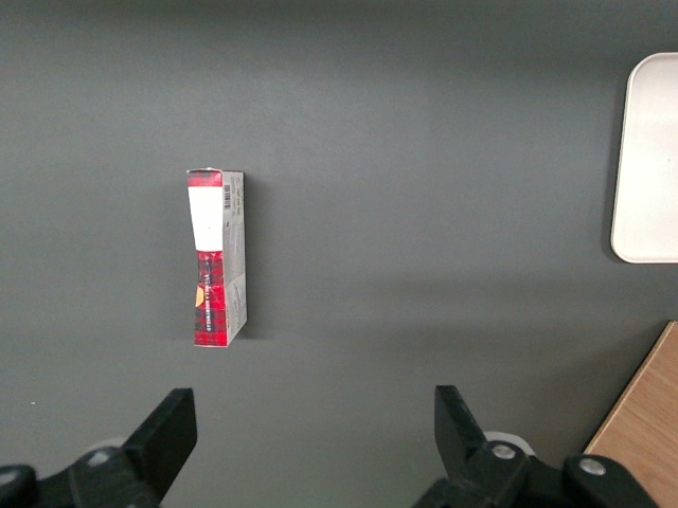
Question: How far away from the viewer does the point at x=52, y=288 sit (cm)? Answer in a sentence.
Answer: Relative to the camera, the point at x=52, y=288 sits at a depth of 55.9 centimeters.

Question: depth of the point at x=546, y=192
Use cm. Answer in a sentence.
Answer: The camera is separated from the point at x=546, y=192 by 53.8 centimeters.

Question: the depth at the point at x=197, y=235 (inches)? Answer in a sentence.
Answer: From the viewpoint of this photo, the point at x=197, y=235 is 17.9 inches away.

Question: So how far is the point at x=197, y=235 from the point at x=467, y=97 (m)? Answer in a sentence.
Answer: The point at x=467, y=97 lies at a distance from the point at x=197, y=235 of about 0.368 meters.

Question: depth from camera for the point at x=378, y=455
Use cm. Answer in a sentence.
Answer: Measured from the camera, the point at x=378, y=455 is 61.4 centimeters away.

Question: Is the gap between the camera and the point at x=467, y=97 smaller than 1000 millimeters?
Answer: yes

